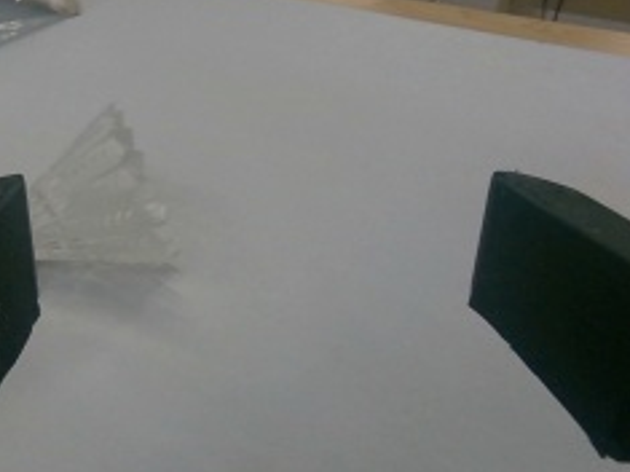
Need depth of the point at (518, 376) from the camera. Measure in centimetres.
20
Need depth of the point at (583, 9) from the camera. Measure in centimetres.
141
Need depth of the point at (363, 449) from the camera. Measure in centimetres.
17
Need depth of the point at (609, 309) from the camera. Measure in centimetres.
8
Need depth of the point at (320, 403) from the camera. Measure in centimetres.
18
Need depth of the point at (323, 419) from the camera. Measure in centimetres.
18
